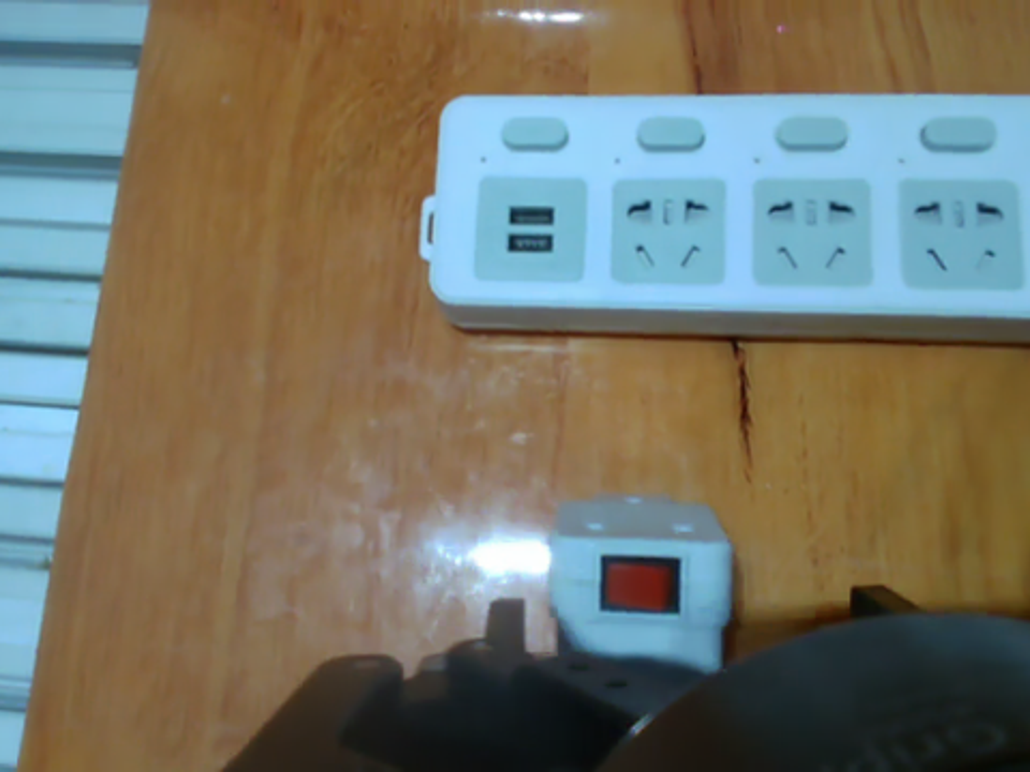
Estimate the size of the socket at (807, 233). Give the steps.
True size ~ 3.3 cm
Edges: (754, 233), (870, 233)
Size in pixels = 870 - 754 = 116 px
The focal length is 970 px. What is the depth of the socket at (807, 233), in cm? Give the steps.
Distance from the camera = focal length * true size / size in pixels = 970 * 3.3 / 116 = 27.6 cm
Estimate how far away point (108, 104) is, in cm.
35.9
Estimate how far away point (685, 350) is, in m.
0.315
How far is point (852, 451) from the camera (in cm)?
30.3
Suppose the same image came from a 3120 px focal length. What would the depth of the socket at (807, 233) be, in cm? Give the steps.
Distance from the camera = focal length * true size / size in pixels = 3120 * 3.3 / 116 = 88.8 cm
